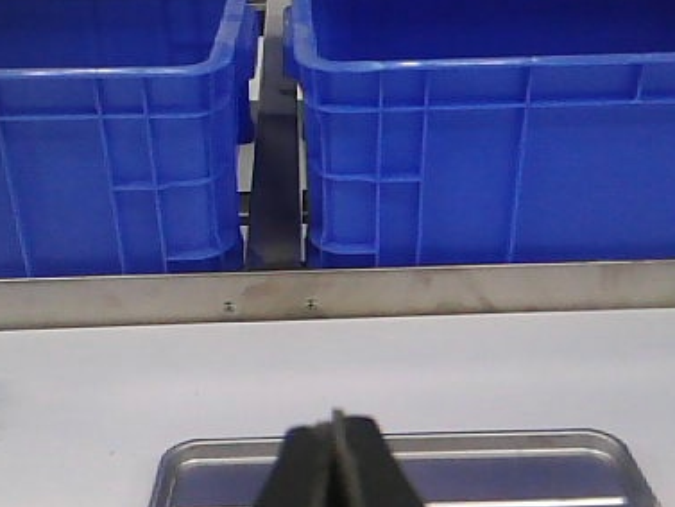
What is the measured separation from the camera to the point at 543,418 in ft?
1.631

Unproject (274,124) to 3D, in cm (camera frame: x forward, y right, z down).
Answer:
(84.0, -6.0, -12.3)

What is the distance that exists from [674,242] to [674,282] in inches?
1.07

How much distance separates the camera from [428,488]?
0.438 m

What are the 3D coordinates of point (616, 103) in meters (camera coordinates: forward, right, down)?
(0.558, 0.175, -0.094)

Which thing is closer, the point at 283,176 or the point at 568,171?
the point at 568,171

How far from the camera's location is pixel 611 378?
0.534 meters

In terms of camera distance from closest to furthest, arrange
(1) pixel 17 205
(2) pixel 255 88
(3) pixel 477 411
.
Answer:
(3) pixel 477 411
(1) pixel 17 205
(2) pixel 255 88

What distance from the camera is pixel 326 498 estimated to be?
0.092 meters

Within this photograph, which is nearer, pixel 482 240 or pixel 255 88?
pixel 482 240

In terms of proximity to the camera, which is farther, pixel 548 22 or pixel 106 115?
pixel 548 22

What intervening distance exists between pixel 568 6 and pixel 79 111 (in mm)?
502

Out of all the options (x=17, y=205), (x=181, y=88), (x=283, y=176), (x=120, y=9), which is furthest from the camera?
(x=120, y=9)

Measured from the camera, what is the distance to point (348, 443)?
105 millimetres

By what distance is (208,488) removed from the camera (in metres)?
0.438

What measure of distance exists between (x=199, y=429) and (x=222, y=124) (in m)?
0.201

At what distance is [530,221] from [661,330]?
0.110 metres

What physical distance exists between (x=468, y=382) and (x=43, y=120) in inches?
12.06

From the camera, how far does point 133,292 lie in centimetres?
60.3

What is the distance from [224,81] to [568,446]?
0.981 feet

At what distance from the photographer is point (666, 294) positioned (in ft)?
2.035

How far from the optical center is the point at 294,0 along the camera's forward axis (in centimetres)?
67.4

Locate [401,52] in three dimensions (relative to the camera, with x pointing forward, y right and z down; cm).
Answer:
(85.0, 6.2, -19.3)
